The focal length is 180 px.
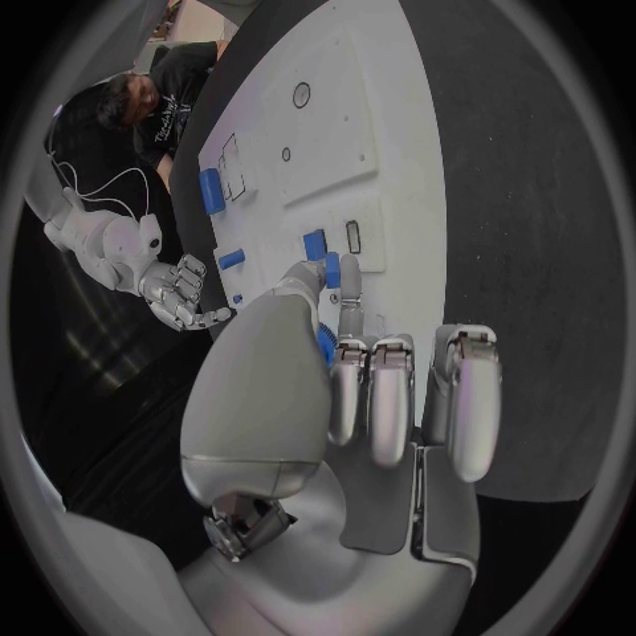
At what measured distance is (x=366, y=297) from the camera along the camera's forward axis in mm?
173

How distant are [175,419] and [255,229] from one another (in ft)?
3.589

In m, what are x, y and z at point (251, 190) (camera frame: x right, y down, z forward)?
(-0.087, -0.128, 0.194)

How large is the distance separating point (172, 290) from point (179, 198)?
360 mm

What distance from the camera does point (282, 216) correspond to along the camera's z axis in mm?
195

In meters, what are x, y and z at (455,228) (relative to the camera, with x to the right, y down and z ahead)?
(0.101, -0.054, 0.106)

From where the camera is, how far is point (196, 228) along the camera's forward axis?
1.236 feet

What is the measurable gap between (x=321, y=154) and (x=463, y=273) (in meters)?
0.143

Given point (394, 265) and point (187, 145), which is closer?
point (394, 265)

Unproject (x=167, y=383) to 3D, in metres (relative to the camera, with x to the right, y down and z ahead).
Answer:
(-1.132, 0.390, 1.002)

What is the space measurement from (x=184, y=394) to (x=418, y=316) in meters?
1.390

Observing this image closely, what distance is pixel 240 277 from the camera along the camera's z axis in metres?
0.279

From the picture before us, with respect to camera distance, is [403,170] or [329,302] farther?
[329,302]

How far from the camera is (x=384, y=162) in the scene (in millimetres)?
115

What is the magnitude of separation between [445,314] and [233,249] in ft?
0.952

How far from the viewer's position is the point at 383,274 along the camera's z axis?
15.3 centimetres

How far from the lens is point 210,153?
23.4 centimetres

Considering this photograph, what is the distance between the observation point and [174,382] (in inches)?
41.33

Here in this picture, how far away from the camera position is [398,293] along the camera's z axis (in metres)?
0.152

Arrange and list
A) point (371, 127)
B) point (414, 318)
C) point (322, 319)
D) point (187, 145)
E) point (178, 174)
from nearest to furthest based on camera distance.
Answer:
point (371, 127) → point (414, 318) → point (322, 319) → point (187, 145) → point (178, 174)

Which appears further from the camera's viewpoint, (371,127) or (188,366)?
(188,366)

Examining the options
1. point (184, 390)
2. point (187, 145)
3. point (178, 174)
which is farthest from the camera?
point (184, 390)

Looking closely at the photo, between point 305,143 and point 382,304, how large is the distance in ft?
0.465
